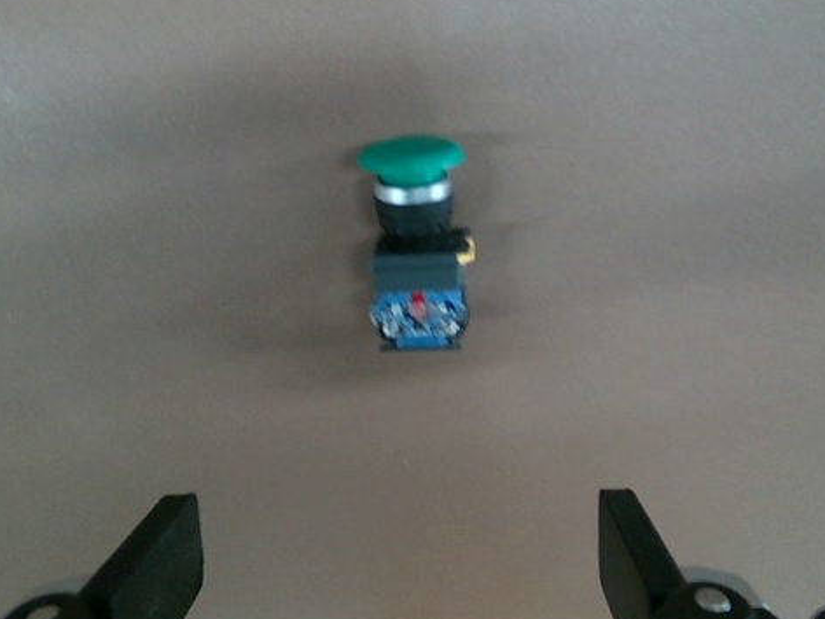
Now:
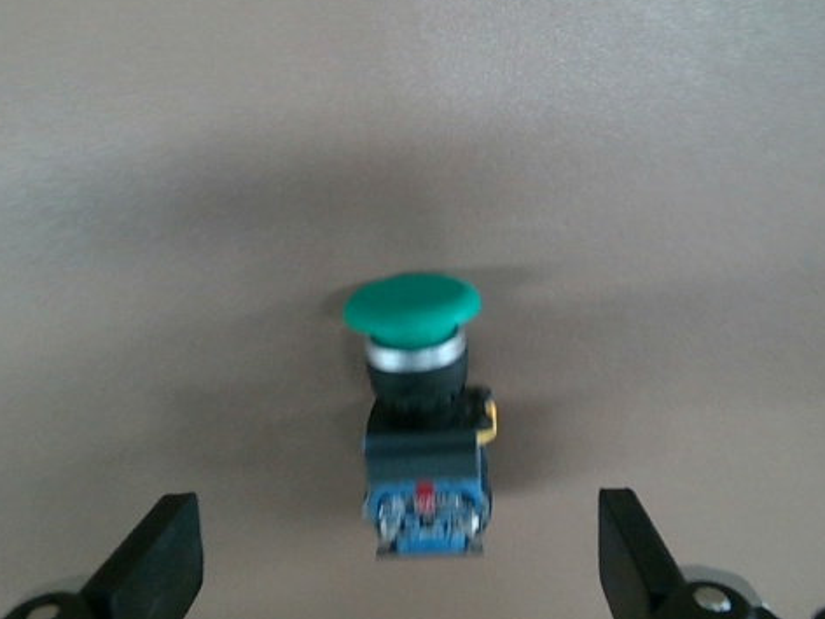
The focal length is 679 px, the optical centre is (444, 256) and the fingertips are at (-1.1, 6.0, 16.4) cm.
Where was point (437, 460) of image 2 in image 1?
[427, 275]
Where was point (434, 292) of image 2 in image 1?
[427, 146]
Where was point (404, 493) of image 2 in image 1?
[401, 301]
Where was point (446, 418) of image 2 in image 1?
[435, 244]
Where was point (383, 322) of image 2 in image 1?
[389, 165]
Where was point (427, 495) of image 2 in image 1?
[419, 302]
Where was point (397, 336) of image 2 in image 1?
[399, 175]
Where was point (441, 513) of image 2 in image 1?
[430, 316]
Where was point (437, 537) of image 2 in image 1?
[427, 336]
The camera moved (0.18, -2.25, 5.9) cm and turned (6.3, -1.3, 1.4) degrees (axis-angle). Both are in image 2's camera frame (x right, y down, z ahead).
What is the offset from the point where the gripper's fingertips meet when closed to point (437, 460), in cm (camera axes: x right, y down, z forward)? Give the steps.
In image 1: (427, 275)
Lens distortion: small
Corrected for the turn = (427, 275) rotated by (-6.3, 1.3, -1.4) degrees = (444, 350)
Parallax in y = 350 - 460 = -110 px
Pixels from centre = 350 - 256 = 94 px
Depth = (focal length · move down - pixels from centre · move ahead) / parallax = (679 · (-2.25) - 94 · 5.9) / (-110) = (-1527.75 - 554.6) / (-110) = -2082.35 / (-110) = 18.9 cm
Right of the camera = (x - centre x) · depth / focal length = (437 - 444) · 18.9 / 679 = -0.2 cm
Down from the camera = (y - centre y) · depth / focal length = (460 - 256) · 18.9 / 679 = 5.7 cm
From the fingertips = (right, down, depth) - fingertips = (-0.2, 5.7, 18.9) - (-1.1, 6.0, 16.4) = (0.9, -0.3, 2.5) cm
Between the fingers? no
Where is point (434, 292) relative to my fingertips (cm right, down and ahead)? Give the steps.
In image 1: (427, 146)
Lens distortion: small
Corrected for the turn = (427, 146) rotated by (-6.3, 1.3, -1.4) degrees = (441, 222)
Parallax in y = 222 - 292 = -70 px
Pixels from centre = 222 - 256 = -34 px
Depth = (focal length · move down - pixels from centre · move ahead) / parallax = (679 · (-2.25) - (-34) · 5.9) / (-70) = (-1527.75 - (-200.6)) / (-70) = -1327.15 / (-70) = 19.0 cm
Right of the camera = (x - centre x) · depth / focal length = (434 - 444) · 19.0 / 679 = -0.3 cm
Down from the camera = (y - centre y) · depth / focal length = (292 - 256) · 19.0 / 679 = 1.0 cm
From the fingertips = (right, down, depth) - fingertips = (-0.3, 1.0, 19.0) - (-1.1, 6.0, 16.4) = (0.8, -5.0, 2.6) cm
Between the fingers? no
